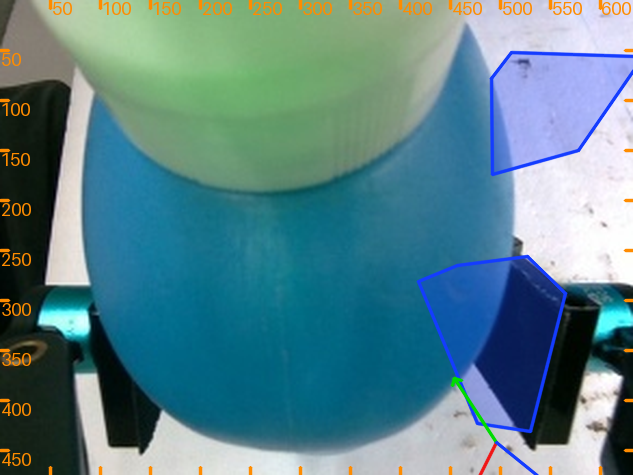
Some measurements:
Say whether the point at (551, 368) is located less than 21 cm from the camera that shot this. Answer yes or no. yes
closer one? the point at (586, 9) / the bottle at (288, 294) the bottle at (288, 294)
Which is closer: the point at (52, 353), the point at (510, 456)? the point at (52, 353)
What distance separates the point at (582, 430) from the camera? 19.1 cm
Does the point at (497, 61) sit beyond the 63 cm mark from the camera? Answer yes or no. no
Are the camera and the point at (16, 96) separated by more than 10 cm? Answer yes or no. yes
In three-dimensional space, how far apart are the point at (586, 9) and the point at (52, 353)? 31.8 cm
